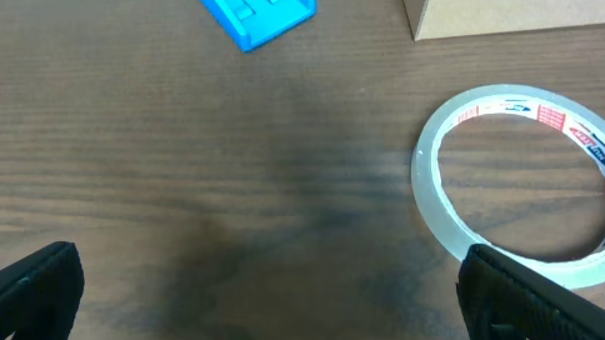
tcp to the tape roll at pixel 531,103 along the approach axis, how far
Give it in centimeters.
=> approximately 10.6 centimeters
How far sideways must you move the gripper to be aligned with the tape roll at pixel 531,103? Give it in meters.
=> right 0.127 meters
